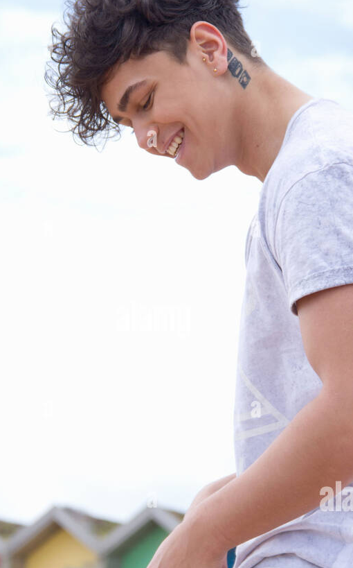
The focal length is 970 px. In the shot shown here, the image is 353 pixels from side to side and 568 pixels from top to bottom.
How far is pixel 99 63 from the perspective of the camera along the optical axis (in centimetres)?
188

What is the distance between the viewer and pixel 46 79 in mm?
2302

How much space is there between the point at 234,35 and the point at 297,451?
972 millimetres

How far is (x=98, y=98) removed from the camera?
1.96 m

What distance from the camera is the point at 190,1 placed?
6.41 ft

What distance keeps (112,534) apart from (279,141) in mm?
17089

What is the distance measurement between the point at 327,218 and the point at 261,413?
0.33 m

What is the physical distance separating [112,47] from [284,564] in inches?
40.7

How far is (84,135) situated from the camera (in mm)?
2358

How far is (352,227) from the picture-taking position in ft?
4.41

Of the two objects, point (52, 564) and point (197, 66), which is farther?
point (52, 564)

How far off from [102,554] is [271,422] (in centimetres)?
1715

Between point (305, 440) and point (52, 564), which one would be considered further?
point (52, 564)

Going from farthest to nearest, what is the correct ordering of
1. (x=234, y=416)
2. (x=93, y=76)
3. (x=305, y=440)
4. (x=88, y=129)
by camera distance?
(x=88, y=129), (x=93, y=76), (x=234, y=416), (x=305, y=440)

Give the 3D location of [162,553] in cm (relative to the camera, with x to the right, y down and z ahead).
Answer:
(-2, 41, 145)

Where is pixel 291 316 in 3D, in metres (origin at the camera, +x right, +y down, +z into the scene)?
(0.18, 0.05, 1.49)

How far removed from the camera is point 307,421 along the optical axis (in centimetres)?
130

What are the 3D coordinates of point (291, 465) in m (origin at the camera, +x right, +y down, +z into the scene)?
(0.15, 0.24, 1.30)

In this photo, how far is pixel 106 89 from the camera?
1900mm

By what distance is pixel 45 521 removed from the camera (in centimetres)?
1880

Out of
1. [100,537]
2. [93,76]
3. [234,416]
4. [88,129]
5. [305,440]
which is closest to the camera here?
[305,440]

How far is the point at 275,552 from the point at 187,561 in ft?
0.44
